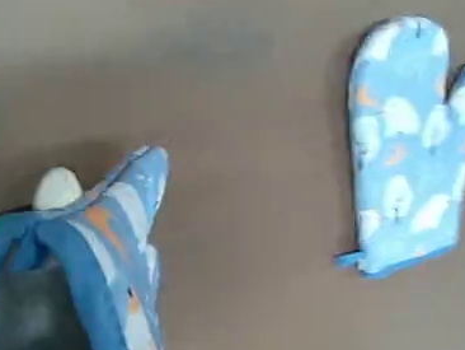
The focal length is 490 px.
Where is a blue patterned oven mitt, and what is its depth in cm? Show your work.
Position in the image: (413, 139)
Endpoints: (376, 277), (435, 23)
Apparent span = √((435 − 376)² + (277 − 23)²) = 261 px
Real span ≈ 25.9 cm
Depth = focal length × real span ÷ apparent span = 490 × 25.9 ÷ 261 = 48.6 cm
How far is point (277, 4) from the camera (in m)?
0.407
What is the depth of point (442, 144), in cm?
50.4
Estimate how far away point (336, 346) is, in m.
0.590
